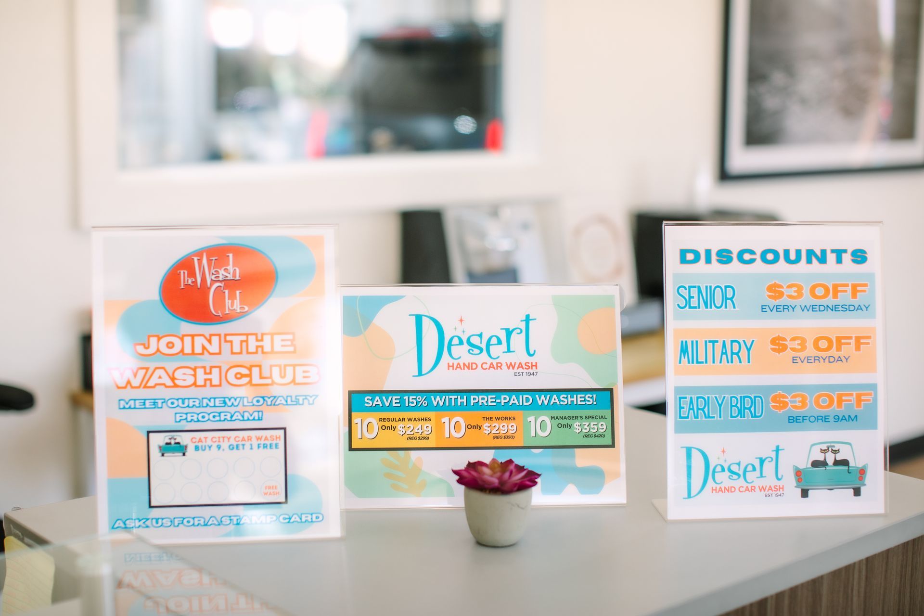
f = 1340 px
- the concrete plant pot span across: 0.06 m
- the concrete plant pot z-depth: 1.23 m
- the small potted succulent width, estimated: 0.08 m
